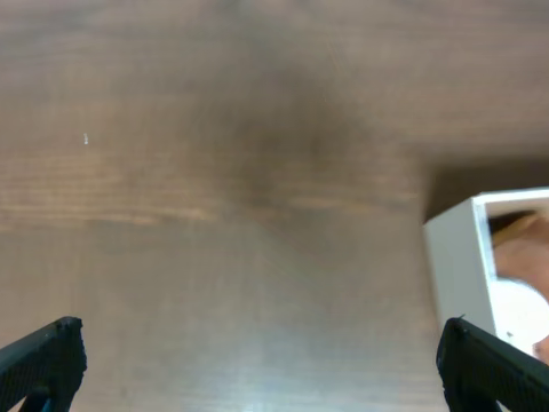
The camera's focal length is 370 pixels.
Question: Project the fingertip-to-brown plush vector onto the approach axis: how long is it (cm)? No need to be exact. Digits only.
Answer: 14

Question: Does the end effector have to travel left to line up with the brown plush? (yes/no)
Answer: no

